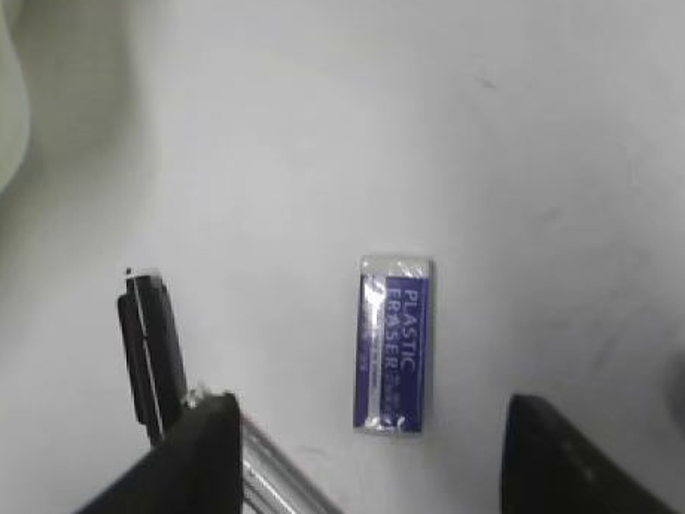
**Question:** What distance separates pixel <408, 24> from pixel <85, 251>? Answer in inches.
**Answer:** ~4.7 inches.

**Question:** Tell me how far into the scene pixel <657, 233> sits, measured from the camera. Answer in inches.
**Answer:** ~8.1 inches.

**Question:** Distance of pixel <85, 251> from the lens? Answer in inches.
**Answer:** ~9.0 inches.

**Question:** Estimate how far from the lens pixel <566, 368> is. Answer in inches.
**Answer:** ~8.2 inches.

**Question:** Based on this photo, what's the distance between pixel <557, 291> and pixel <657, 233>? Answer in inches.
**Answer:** ~1.3 inches.

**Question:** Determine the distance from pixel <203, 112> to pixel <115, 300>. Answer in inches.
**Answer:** ~2.5 inches.

